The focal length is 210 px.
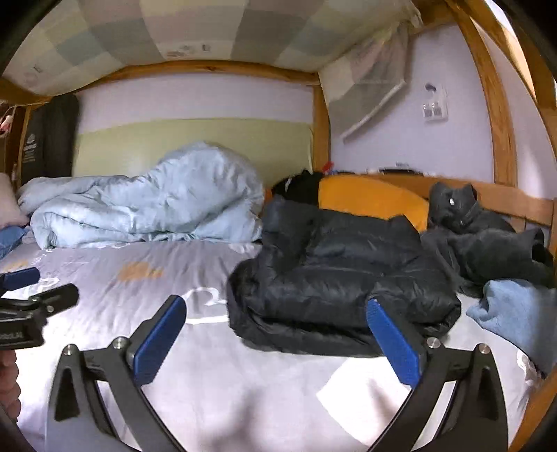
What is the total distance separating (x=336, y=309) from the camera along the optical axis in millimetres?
182

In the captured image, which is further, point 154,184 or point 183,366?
point 154,184

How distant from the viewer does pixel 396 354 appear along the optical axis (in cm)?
7.0

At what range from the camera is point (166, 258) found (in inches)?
20.29

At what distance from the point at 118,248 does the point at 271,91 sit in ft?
3.616

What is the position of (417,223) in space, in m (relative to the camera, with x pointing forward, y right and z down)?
(0.439, 0.340, -0.027)

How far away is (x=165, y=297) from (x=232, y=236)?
1.224ft

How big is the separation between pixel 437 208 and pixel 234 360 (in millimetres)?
469

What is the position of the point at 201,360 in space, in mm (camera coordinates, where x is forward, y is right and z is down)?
(191, -81, 135)

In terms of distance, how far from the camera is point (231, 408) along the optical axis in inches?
5.15

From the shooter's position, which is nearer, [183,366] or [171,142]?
[183,366]

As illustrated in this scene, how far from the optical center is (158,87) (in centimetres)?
82.2

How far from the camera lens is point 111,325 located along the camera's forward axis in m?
0.221

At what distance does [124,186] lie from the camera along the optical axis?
0.668m

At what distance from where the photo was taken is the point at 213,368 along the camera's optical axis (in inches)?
7.04

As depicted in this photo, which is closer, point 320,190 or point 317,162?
point 320,190

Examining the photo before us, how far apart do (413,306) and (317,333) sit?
0.100 metres
